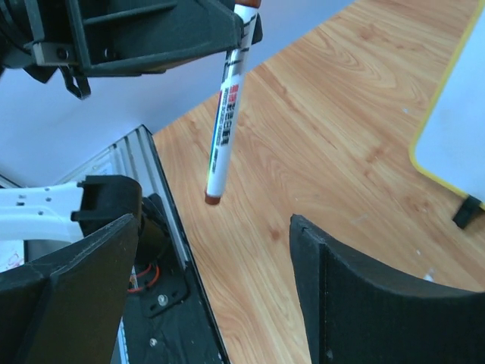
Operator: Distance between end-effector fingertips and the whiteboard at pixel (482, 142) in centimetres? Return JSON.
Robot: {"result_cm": 29.5}
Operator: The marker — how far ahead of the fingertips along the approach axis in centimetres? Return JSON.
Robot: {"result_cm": 3.1}
